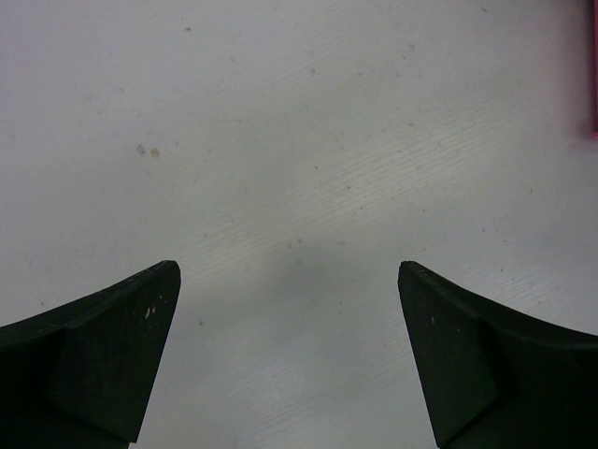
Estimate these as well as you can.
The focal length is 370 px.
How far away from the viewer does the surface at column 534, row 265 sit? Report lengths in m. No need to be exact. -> roughly 0.26 meters
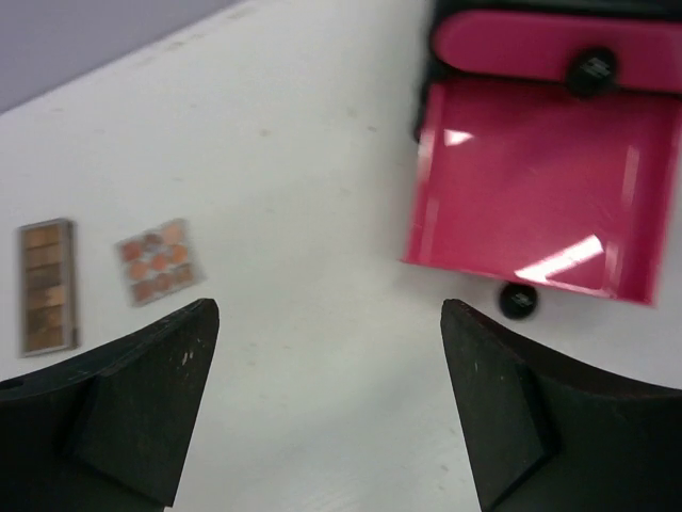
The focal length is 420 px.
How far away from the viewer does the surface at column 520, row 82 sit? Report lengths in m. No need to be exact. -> roughly 0.30 meters
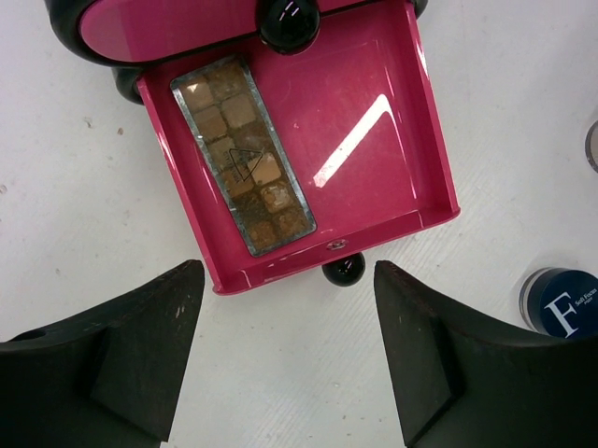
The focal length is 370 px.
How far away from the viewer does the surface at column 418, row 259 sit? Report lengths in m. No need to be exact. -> roughly 0.32 meters
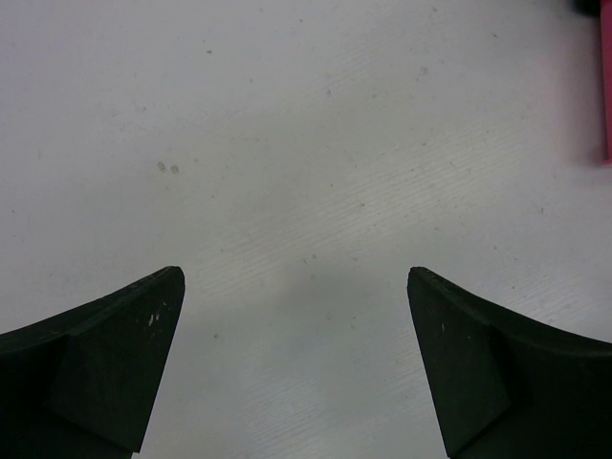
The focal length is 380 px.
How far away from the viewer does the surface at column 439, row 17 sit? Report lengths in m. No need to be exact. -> roughly 0.28 meters
